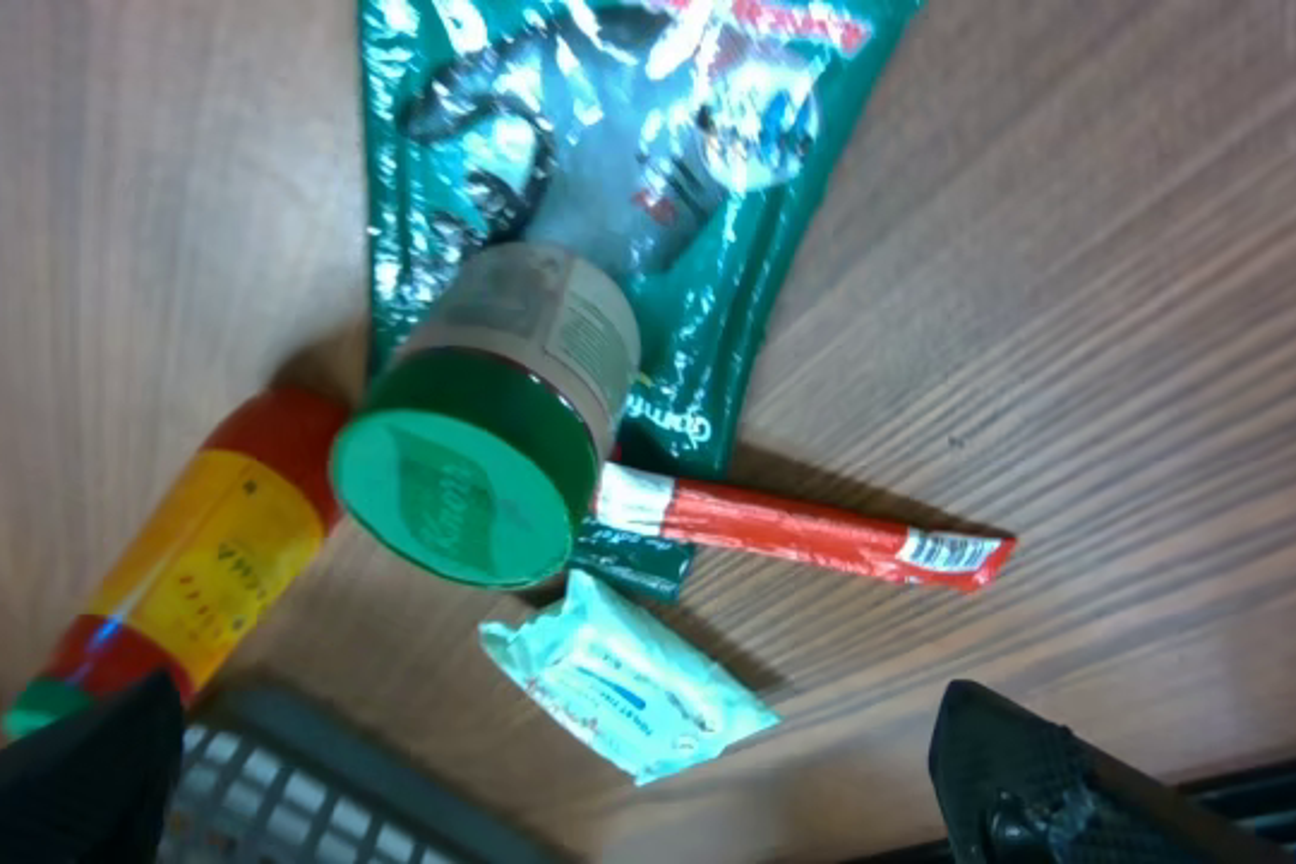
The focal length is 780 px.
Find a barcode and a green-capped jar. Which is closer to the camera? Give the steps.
Barcode: pixel (951, 553), depth ≈ 26.8 cm
Green-capped jar: pixel (476, 440), depth ≈ 17.8 cm
Comparison: 17.8 < 26.8
Answer: green-capped jar
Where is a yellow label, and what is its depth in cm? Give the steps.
Position in the image: (231, 538)
Opposite edges: (154, 643), (275, 476)
Span in the image = √((275 − 154)² + (643 − 476)²) = 206 px
Real span ≈ 6.8 cm
Depth = focal length × real span / span in the image = 780 × 6.8 / 206 = 25.7 cm
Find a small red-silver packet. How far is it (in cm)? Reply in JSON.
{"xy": [694, 512], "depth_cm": 27.2}
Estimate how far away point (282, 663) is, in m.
0.503
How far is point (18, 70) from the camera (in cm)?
26.2
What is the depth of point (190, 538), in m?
0.262
